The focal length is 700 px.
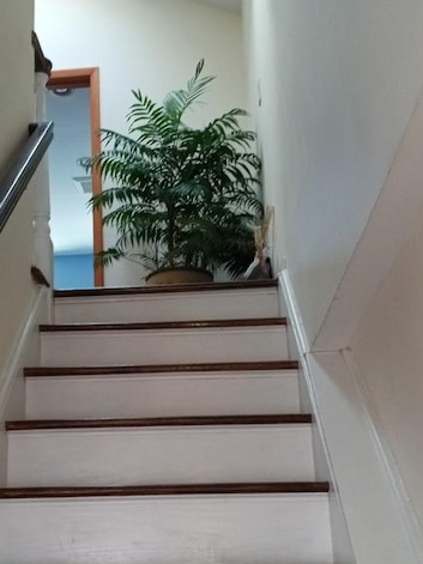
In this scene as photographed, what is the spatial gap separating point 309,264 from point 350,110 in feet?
2.29

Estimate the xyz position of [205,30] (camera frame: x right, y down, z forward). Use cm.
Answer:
(-5, -158, 464)

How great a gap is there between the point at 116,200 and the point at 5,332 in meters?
2.15

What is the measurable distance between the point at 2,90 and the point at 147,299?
0.96 m

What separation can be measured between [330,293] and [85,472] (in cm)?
83

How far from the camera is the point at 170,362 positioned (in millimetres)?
2432

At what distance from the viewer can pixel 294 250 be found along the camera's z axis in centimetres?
241

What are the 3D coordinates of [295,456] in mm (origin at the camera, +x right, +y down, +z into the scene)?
(233, 488, 1934)

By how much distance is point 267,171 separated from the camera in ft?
11.3

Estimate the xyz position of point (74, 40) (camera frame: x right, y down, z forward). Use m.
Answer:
(-0.89, -1.55, 4.65)

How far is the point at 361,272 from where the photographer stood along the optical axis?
1505 millimetres

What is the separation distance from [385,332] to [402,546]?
1.53 feet

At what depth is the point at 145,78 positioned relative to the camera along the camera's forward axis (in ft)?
15.0

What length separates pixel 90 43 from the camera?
4.64m

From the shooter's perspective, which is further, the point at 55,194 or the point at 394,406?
the point at 55,194

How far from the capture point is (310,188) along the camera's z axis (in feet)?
6.56

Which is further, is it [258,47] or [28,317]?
[258,47]

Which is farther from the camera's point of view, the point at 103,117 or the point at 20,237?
the point at 103,117

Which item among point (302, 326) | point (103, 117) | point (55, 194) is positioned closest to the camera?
point (302, 326)

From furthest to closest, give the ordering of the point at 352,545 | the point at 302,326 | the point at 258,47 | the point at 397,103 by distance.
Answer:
the point at 258,47, the point at 302,326, the point at 352,545, the point at 397,103

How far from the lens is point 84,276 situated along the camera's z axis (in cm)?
752

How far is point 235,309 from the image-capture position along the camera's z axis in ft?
9.03

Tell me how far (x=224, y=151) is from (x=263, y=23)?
776 millimetres
